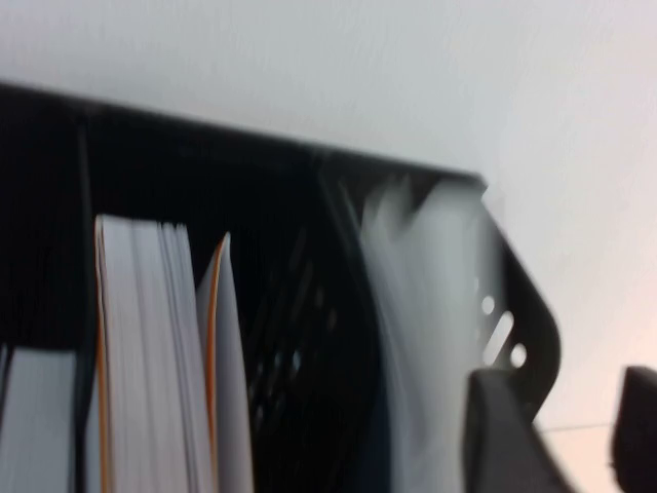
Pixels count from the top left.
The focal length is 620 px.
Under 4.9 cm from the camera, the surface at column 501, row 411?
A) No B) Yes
A) No
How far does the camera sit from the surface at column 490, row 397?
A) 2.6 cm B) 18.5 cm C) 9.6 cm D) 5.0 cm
C) 9.6 cm
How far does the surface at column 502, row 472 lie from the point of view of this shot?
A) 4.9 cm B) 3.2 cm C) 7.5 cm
C) 7.5 cm
